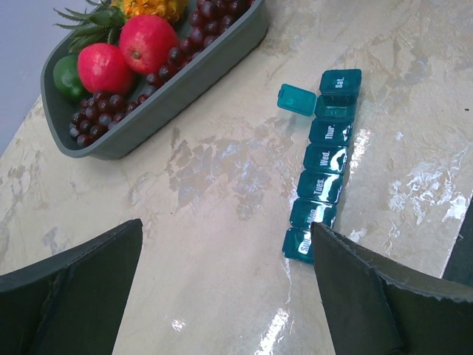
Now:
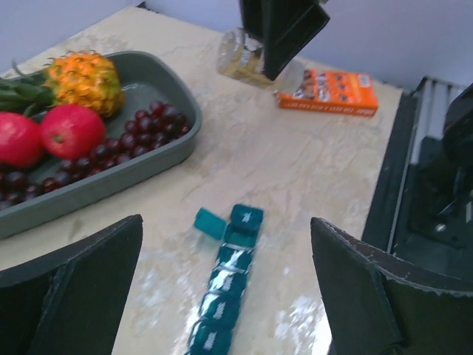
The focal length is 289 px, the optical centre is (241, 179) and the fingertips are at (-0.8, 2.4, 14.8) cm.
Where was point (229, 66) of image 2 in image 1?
out of view
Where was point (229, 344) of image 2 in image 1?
[334, 219]
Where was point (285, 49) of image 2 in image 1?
out of view
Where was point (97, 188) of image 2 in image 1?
[180, 92]
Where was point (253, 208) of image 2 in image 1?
[347, 70]
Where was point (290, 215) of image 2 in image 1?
[401, 69]
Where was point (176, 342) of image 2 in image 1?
[280, 220]
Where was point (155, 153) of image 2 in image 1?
[224, 37]
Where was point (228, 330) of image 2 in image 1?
[331, 207]
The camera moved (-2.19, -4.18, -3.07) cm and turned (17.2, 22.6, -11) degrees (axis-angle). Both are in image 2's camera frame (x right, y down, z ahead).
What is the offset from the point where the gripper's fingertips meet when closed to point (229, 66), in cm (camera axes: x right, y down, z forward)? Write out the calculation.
In image 1: out of view, so can't triangulate
Depth by eye ≈ 30.1 cm
Right of the camera = (x - centre x) * depth / focal length = (229 - 241) * 30.1 / 289 = -1.2 cm
Down from the camera = (y - centre y) * depth / focal length = (66 - 179) * 30.1 / 289 = -11.8 cm
From the fingertips = (right, down, depth) - fingertips = (-1.2, -11.8, 30.1) - (-0.8, 2.4, 14.8) = (-0.4, -14.2, 15.3) cm
If I closed now, would that point be between the fingertips? no
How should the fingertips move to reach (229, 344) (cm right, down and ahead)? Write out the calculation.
In image 1: (334, 219)
Lens distortion: small
With the camera's turn undone = (334, 219) rotated by (-17.2, -22.6, 11) degrees = (201, 318)
Parallax in x = 201 - 229 = -28 px
Pixels from centre = 201 - 241 = -40 px
Depth = (focal length * move right - pixels from centre * move ahead) / parallax = (289 * (-2.19) - (-40) * (-3.07)) / (-28) = (-632.91 - 122.8) / (-28) = -755.71 / (-28) = 27.0 cm
Right of the camera = (x - centre x) * depth / focal length = (229 - 241) * 27.0 / 289 = -1.1 cm
Down from the camera = (y - centre y) * depth / focal length = (344 - 179) * 27.0 / 289 = 15.4 cm
From the fingertips = (right, down, depth) - fingertips = (-1.1, 15.4, 27.0) - (-0.8, 2.4, 14.8) = (-0.3, 13.0, 12.2) cm
If I closed now, would that point be between the fingertips? no
